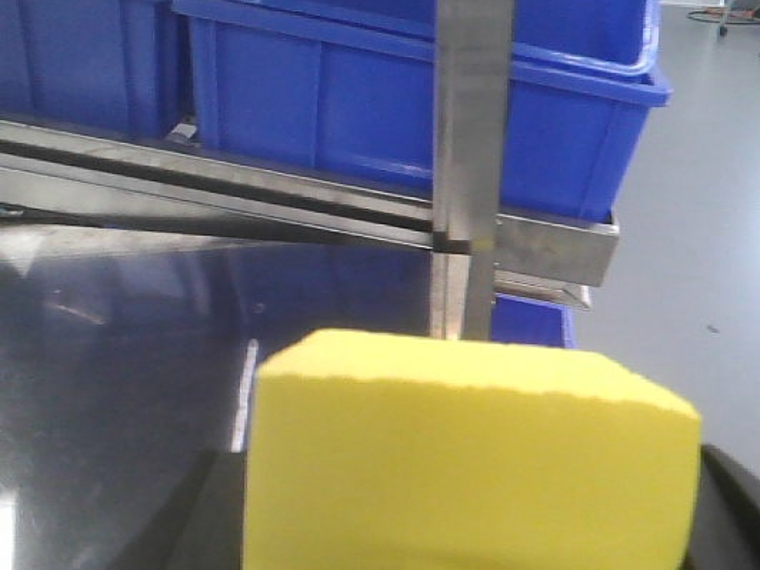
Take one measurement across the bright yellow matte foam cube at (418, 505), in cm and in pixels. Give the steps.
True size ≈ 5.1 cm
Edge pixels: (246, 497), (692, 518)
Apparent size = √((692 - 246)² + (518 - 497)²) = 446 px
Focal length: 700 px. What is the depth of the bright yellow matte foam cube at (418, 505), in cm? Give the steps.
Distance from the camera = focal length · true size / apparent size = 700 · 5.1 / 446 = 8.0 cm
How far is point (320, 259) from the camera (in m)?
0.662
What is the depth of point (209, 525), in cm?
9.1
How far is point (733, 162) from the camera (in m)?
3.204
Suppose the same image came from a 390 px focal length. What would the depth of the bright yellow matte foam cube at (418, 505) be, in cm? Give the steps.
Distance from the camera = focal length · true size / apparent size = 390 · 5.1 / 446 = 4.5 cm
